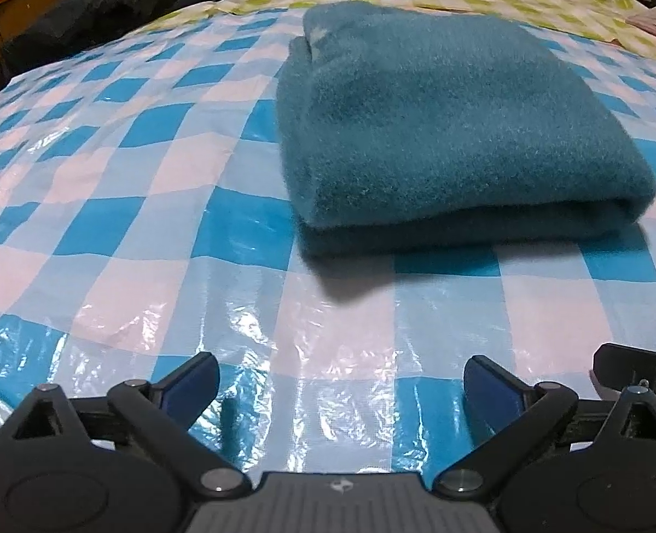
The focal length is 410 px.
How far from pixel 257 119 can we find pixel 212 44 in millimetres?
280

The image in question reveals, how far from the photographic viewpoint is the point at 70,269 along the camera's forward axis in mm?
212

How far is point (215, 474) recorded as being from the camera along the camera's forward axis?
0.06m

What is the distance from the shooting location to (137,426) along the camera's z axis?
7.4cm

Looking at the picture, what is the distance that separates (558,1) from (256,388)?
107.8cm

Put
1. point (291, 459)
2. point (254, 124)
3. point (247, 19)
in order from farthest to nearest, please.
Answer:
point (247, 19) > point (254, 124) > point (291, 459)

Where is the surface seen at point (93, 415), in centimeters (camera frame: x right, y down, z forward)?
(-5.7, 3.6, 8.2)

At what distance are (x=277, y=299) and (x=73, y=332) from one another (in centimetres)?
11.0

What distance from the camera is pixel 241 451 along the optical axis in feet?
0.48

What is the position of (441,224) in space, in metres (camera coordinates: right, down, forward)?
(0.056, -0.021, 0.195)

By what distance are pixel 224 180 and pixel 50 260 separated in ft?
0.42

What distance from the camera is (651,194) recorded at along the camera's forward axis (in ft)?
0.59

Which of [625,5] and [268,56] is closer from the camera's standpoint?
[268,56]

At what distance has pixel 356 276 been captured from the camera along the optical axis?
0.20 meters

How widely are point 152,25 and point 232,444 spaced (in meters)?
0.83

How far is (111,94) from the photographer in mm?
392

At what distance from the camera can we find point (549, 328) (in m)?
0.17

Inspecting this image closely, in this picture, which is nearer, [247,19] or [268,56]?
[268,56]

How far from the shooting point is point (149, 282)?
202 millimetres

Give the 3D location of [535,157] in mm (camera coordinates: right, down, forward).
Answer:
(101, -53, 176)

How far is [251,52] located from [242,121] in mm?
195

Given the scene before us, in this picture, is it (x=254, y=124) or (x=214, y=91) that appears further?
(x=214, y=91)

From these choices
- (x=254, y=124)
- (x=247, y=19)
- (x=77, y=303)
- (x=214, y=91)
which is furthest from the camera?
(x=247, y=19)
